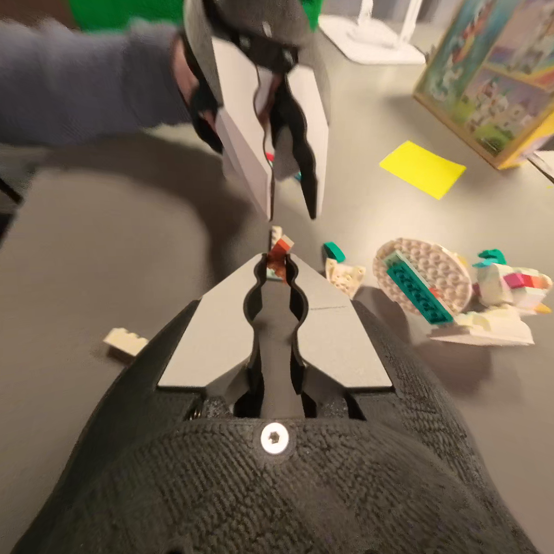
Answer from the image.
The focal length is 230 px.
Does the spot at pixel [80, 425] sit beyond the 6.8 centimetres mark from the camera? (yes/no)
Yes
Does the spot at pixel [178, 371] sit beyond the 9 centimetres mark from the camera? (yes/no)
No
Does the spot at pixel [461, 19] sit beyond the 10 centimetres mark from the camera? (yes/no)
Yes
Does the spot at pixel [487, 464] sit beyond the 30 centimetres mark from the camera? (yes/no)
No
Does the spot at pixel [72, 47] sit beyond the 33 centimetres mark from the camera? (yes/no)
No
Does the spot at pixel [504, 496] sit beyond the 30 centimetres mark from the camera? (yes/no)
No
